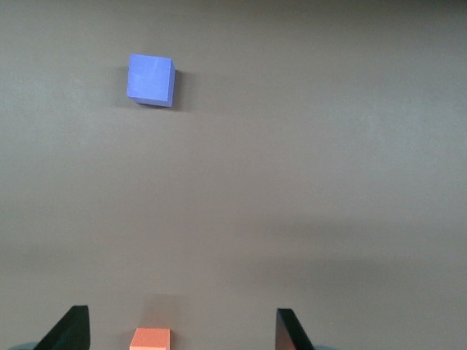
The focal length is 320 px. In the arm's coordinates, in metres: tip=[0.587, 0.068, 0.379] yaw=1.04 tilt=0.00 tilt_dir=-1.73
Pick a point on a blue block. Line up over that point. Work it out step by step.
Blue block: at (150, 73)
Where the gripper would land: (198, 207)
Gap right in the image ~ -0.065 m
Gap up in the image ~ 0.204 m
Image right, in the arm's axes = (cos(yaw), sin(yaw)) = (cos(1.04), sin(1.04)) = (0.506, 0.862)
Image up, in the arm's axes = (-sin(yaw), cos(yaw)) = (-0.862, 0.506)
Move = gap right * image right + gap up * image up = -0.065 * (0.506, 0.862) + 0.204 * (-0.862, 0.506) = (-0.209, 0.047) m
Target = tip + move = (0.587, 0.068) + (-0.209, 0.047) = (0.378, 0.115) m
Distance to move = sqrt((-0.209)**2 + 0.047**2) = 0.214 m
Lined up before the move (within 0.02 m)? 0.214 >= 0.02, so no
